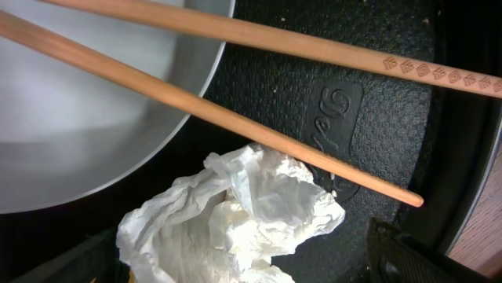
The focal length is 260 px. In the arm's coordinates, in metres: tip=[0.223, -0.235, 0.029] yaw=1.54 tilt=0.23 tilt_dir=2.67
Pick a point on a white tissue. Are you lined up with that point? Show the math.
White tissue: pixel (234, 216)
Spot straight below the gripper: (248, 228)
Error right in the picture ≈ -0.005 m
Error up in the picture ≈ 0.003 m
Picture right, in the arm's axes = (cos(yaw), sin(yaw)) = (cos(1.54), sin(1.54)) = (0.031, 1.000)
Picture up, in the arm's axes = (-sin(yaw), cos(yaw)) = (-1.000, 0.031)
Move = error right * picture right + error up * picture up = -0.005 * (0.031, 1.000) + 0.003 * (-1.000, 0.031) = (-0.003, -0.005) m
Target = tip + move = (0.223, -0.235) + (-0.003, -0.005) = (0.220, -0.240) m
Distance to move = sqrt((-0.003)^2 + (-0.005)^2) = 0.006 m
Lined up (within 0.02 m)? 0.006 < 0.02, so yes
